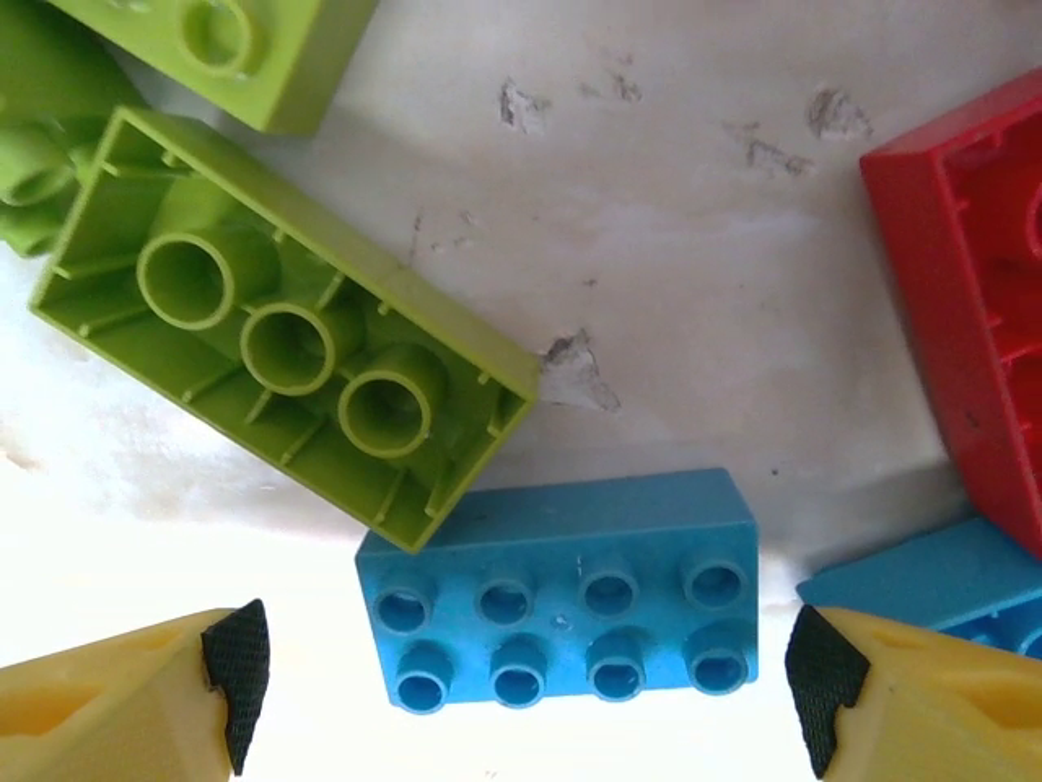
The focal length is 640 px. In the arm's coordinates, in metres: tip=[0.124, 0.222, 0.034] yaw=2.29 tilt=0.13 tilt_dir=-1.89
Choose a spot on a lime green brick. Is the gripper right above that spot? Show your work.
Lime green brick: pixel (197, 269)
Where the gripper would land: (528, 602)
Offset right in the picture ≈ -0.049 m
Offset up in the picture ≈ 0.051 m
Picture right, in the arm's axes = (cos(yaw), sin(yaw)) = (cos(2.29), sin(2.29)) = (-0.659, 0.752)
Picture up, in the arm's axes = (-sin(yaw), cos(yaw)) = (-0.752, -0.659)
Move = offset right · picture right + offset up · picture up = -0.049 · (-0.659, 0.752) + 0.051 · (-0.752, -0.659) = (-0.006, -0.070) m
Goal = tip + move = (0.124, 0.222) + (-0.006, -0.070) = (0.118, 0.152) m
Length of the move = √((-0.006)² + (-0.070)²) = 0.070 m
Lined up (within 0.02 m)? 0.070 ≥ 0.02, so no
